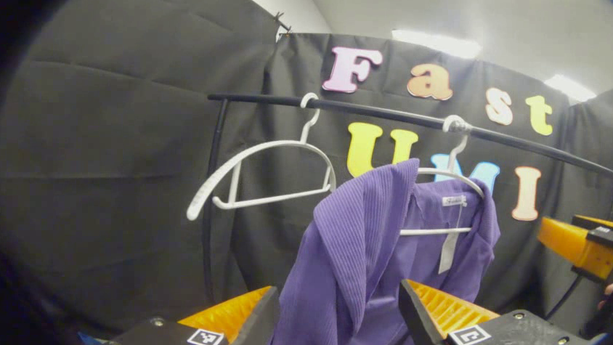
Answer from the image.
Report the depth value at the black rail at (521, 145). (in cm)

The black rail at (521, 145) sits about 25.4 cm away.

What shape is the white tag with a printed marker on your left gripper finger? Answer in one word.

Square

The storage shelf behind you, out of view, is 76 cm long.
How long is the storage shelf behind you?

76 cm

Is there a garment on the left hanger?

No, it's empty.

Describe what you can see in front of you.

A black clothes rail holds two white hangers, one empty and one with a purple ribbed garment on it. Behind it is a black cloth backdrop decorated with colourful letters. Black and orange gripper fingers show at the bottom, and another orange and black gripper is at the right edge.

Give me the depth of the purple ribbed garment at (361, 268). (in cm)

That's 23.1 cm.

